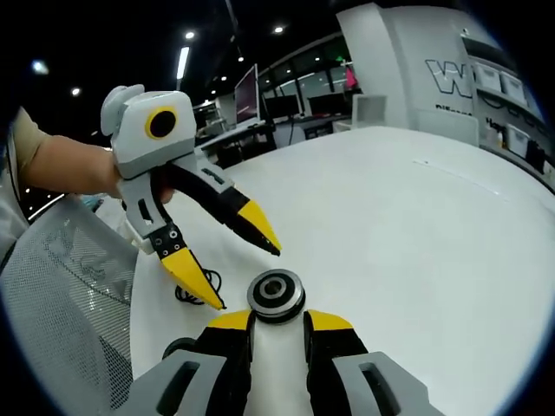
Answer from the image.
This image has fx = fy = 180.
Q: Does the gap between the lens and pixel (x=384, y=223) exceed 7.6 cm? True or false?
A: true
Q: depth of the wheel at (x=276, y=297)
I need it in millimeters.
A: 119
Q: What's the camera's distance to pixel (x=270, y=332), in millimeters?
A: 117
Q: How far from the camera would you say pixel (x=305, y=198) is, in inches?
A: 10.8
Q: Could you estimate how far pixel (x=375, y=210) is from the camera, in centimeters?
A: 21.0
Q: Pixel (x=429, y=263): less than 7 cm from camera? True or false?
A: false
